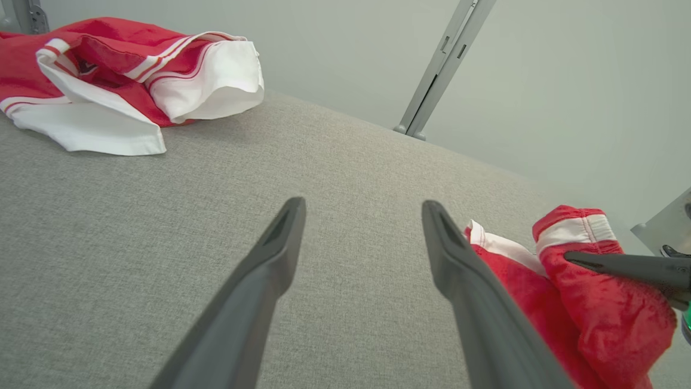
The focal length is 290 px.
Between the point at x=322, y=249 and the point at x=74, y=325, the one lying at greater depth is the point at x=322, y=249.
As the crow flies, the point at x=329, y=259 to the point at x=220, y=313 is 8 inches.
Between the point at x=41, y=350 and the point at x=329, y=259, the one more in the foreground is the point at x=41, y=350.
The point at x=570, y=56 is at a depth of 28 inches.
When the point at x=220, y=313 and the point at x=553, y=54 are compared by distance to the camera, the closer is the point at x=220, y=313.
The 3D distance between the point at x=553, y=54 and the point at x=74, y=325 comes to 39 inches.
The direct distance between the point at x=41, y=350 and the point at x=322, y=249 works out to 7 inches.
